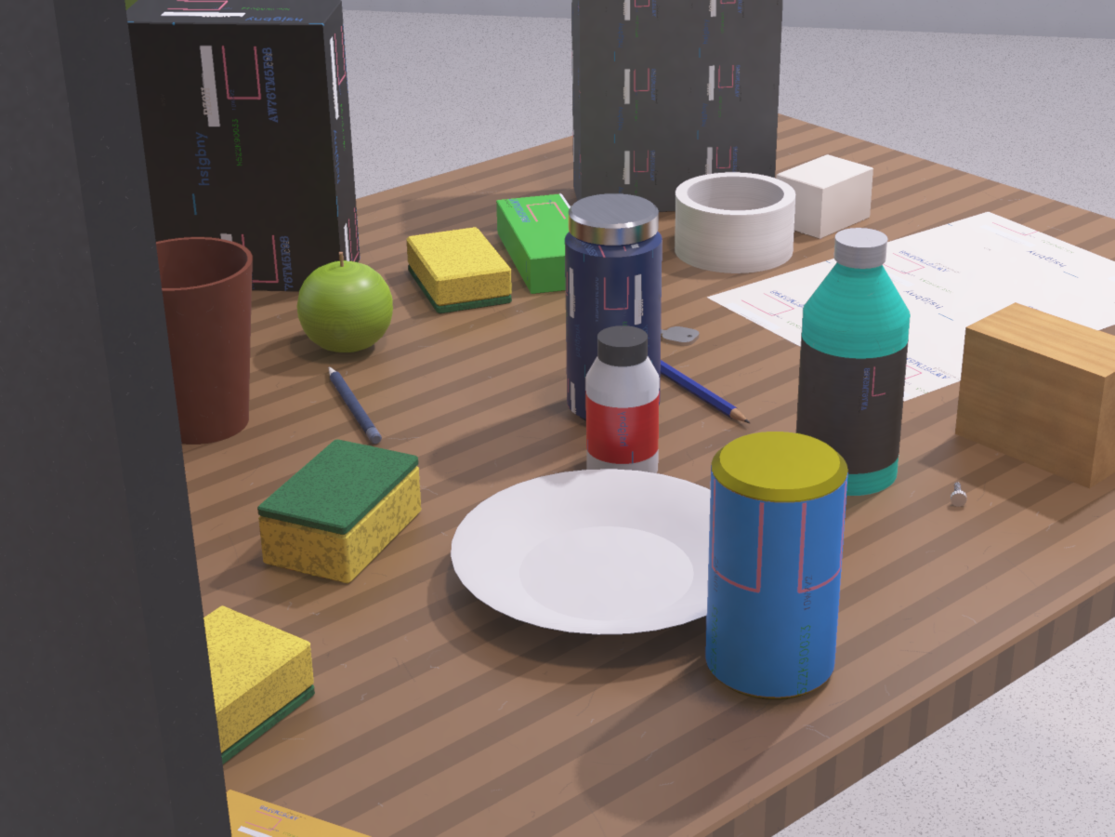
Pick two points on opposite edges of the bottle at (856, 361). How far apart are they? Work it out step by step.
Real size ≈ 6.2 cm
Endpoints: (800, 357), (906, 365)
Size in the image = √((906 − 800)² + (365 − 357)²) = 106 px
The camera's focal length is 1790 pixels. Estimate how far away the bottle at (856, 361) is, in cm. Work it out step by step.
Depth = focal length × real size ÷ size in the image = 1790 × 6.2 ÷ 106 = 104.7 cm
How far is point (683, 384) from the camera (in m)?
1.204
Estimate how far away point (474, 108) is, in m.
3.993
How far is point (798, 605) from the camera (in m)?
0.870
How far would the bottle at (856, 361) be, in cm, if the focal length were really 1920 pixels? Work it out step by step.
Depth = focal length × real size ÷ size in the image = 1920 × 6.2 ÷ 106 = 112.3 cm
